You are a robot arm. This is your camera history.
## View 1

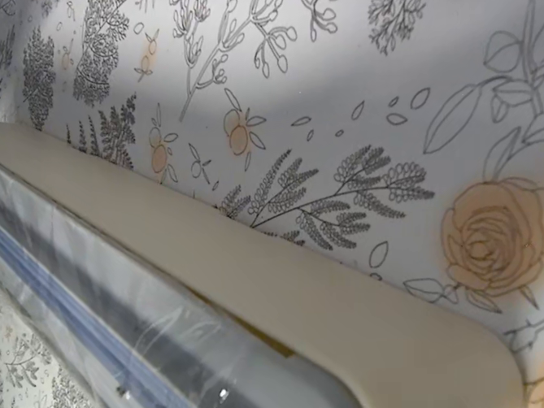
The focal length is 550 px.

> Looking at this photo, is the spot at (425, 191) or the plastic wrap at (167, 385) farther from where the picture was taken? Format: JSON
{"answer": "spot at (425, 191)"}
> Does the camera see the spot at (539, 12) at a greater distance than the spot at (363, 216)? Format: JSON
{"answer": false}
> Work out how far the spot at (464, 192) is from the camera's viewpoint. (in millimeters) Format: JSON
{"answer_mm": 142}
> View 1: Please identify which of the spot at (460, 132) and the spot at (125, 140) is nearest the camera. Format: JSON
{"answer": "spot at (460, 132)"}
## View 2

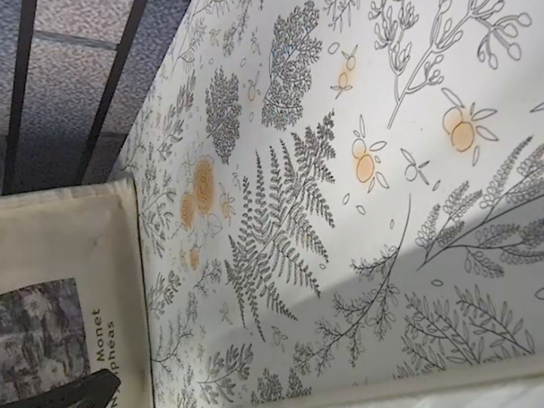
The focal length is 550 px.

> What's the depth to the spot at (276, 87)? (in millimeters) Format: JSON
{"answer_mm": 329}
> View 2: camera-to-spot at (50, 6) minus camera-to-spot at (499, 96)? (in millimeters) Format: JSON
{"answer_mm": 271}
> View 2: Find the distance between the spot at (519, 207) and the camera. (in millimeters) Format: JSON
{"answer_mm": 189}
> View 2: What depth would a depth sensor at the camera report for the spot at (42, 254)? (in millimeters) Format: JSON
{"answer_mm": 524}
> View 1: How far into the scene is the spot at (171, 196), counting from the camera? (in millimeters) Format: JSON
{"answer_mm": 232}
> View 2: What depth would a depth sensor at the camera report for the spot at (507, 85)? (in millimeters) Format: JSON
{"answer_mm": 193}
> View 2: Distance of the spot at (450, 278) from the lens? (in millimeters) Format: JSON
{"answer_mm": 216}
